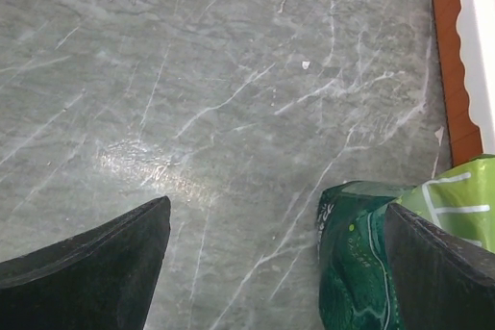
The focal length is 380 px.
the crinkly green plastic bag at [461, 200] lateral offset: Right: 3.9 inches
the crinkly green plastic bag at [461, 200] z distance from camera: 8.2 inches
